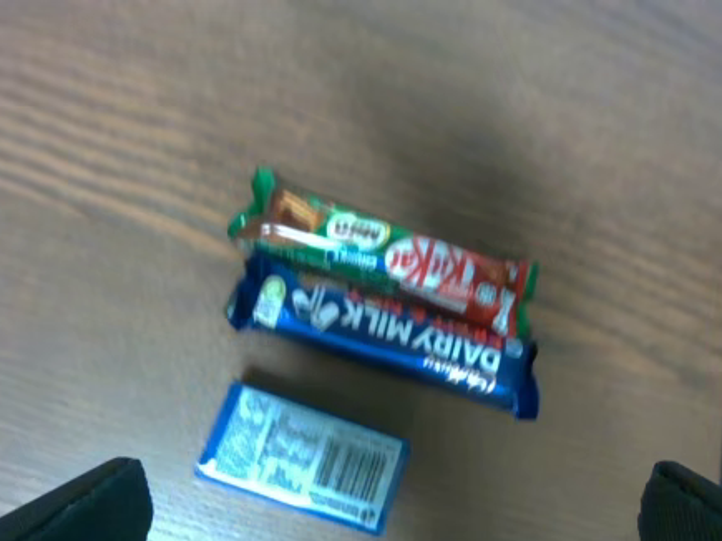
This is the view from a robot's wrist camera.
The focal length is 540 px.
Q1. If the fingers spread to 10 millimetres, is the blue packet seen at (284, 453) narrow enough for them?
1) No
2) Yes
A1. 1

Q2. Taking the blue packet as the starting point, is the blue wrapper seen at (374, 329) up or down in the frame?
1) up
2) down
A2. 1

